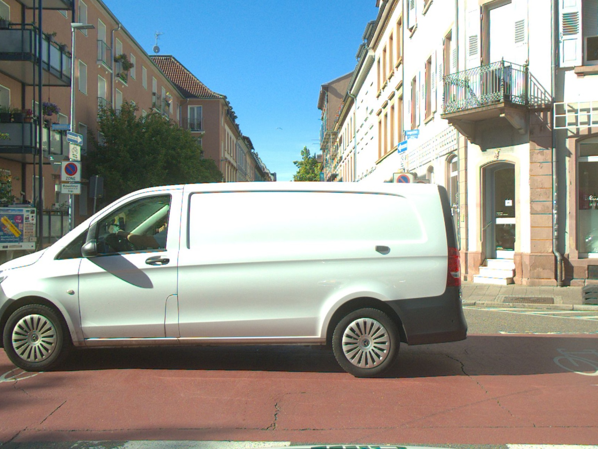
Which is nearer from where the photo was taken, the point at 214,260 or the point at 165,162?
the point at 214,260

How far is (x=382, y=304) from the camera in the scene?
238 inches

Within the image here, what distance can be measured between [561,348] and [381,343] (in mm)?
2589

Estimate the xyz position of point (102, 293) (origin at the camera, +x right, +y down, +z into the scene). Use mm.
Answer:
(-2002, 669, 6256)

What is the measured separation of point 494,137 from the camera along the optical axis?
1562 cm

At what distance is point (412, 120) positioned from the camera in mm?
24368

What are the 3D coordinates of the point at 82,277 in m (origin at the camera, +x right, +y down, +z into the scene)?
(-2.22, 0.52, 6.31)

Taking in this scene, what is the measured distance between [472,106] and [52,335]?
42.0 ft

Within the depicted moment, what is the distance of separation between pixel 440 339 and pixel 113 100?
3139 centimetres

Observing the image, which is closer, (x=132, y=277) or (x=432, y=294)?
(x=432, y=294)

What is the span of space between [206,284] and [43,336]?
183cm

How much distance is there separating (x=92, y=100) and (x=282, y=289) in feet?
90.0

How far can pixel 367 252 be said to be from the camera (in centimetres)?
591

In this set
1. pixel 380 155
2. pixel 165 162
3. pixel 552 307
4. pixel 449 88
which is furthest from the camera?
pixel 380 155

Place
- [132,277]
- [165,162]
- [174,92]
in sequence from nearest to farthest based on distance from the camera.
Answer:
1. [132,277]
2. [165,162]
3. [174,92]

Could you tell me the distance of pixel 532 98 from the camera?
48.1ft

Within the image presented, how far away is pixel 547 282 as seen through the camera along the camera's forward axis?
1445cm

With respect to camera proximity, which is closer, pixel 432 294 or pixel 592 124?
pixel 432 294

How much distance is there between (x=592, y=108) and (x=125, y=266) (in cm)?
1220

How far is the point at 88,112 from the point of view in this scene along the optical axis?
30.0 m

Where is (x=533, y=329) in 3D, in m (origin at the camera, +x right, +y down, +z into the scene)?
(3.42, 1.45, 8.68)

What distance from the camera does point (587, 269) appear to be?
1425cm

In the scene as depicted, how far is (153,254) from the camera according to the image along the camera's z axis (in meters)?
6.21
